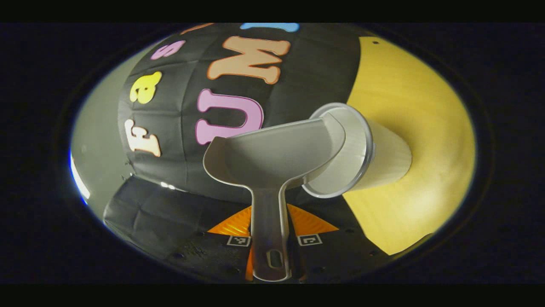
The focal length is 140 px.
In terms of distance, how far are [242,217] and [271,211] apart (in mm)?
25

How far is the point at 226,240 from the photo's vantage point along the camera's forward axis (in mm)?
64

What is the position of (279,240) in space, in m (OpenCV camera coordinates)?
(0.005, 0.067, 0.078)

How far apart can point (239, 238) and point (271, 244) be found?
0.082 ft

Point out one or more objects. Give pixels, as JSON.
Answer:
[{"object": "black cloth wall", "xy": [298, 85]}, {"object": "yellow wooden desktop", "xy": [408, 102]}, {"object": "grey dustpan", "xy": [272, 160]}, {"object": "white ribbed garbage bin", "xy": [375, 158]}]

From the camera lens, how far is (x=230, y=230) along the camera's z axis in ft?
0.270

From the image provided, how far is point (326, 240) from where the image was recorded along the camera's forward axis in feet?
0.201

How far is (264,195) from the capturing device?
4.61 inches

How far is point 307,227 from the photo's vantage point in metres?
0.085

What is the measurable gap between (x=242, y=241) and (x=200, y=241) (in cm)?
2.7

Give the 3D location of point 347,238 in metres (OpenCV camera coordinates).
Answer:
(0.046, 0.057, 0.059)

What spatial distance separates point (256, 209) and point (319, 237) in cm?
5.7

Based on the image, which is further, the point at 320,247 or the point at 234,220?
the point at 234,220

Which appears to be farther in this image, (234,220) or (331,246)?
(234,220)

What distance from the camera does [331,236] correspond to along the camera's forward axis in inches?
2.53

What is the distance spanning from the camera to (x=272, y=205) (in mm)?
107

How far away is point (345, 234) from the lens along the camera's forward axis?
0.209 ft
